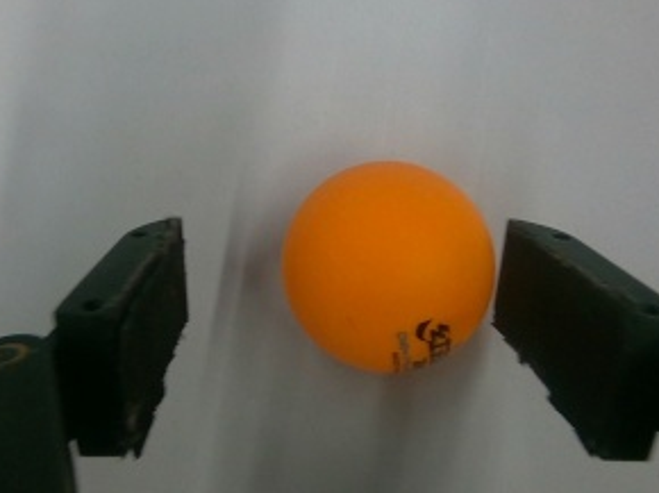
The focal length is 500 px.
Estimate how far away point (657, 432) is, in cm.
6.5
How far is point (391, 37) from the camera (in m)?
0.121
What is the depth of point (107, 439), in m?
0.067
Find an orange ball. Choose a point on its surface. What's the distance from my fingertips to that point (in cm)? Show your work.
Where the fingertips would meet: at (342, 253), depth ≈ 11.4 cm
Orange ball: at (389, 251), depth ≈ 8.1 cm
Ahead = object depth - fingertip depth = 8.1 - 11.4 = -3.3 cm
Right of the fingertips ≈ 0.5 cm
Down from the fingertips ≈ -0.2 cm
Distance = √(ahead² + right² + down²) = √((-3.3)² + 0.5² + (-0.2)²) = 3.3 cm
